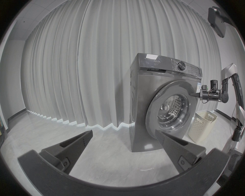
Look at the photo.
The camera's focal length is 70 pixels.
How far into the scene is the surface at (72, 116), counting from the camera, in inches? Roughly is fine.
36
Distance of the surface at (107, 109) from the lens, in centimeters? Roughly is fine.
88
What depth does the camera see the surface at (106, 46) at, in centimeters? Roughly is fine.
62
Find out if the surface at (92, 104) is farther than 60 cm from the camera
Yes
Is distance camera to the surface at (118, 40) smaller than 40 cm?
No
